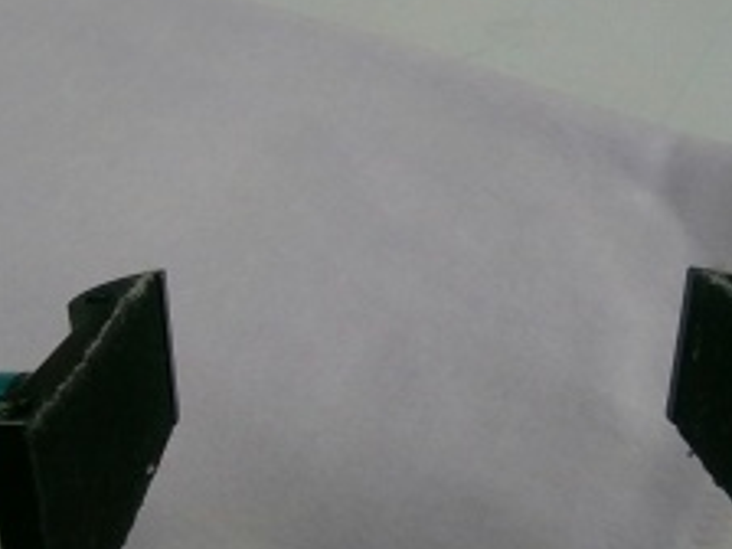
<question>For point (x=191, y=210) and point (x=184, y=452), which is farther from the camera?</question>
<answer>point (x=191, y=210)</answer>
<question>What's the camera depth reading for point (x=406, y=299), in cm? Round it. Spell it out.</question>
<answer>nineteen centimetres</answer>
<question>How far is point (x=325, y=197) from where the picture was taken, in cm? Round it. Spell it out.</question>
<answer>twenty-two centimetres</answer>
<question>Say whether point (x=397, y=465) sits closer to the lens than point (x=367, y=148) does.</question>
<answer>yes</answer>
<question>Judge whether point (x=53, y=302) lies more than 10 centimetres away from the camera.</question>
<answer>yes</answer>
